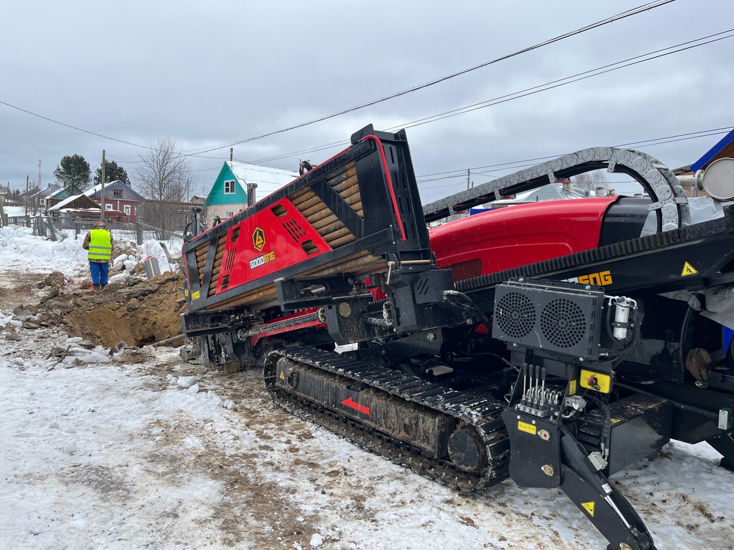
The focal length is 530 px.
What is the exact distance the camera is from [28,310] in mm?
8477

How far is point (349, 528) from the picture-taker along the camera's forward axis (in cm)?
297

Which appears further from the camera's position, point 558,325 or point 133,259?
point 133,259

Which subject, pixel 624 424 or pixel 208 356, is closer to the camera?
pixel 624 424

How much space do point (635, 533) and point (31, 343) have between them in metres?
7.24

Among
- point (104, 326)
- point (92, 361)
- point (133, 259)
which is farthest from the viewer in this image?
point (133, 259)

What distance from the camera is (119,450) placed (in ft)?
13.0

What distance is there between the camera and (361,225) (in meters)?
3.94

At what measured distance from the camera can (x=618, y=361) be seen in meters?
2.79

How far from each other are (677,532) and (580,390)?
3.29 ft

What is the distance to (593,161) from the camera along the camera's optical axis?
3.38 m

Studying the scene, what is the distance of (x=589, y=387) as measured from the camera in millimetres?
2836

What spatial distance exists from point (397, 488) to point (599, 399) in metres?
1.40

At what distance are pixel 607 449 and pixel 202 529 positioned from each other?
228 centimetres

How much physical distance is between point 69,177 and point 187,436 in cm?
6707

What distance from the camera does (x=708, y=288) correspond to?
2949 millimetres

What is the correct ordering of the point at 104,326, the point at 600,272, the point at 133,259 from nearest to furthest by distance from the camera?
the point at 600,272
the point at 104,326
the point at 133,259

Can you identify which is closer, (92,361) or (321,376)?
(321,376)

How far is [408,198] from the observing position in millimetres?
3838

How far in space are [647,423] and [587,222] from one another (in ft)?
4.61

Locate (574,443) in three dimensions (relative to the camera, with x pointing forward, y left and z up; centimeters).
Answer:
(284, -111, -91)

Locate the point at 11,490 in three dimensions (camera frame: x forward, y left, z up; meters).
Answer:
(3.23, 2.17, -1.31)

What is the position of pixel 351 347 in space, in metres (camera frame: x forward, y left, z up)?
(7.61, 0.23, -1.04)
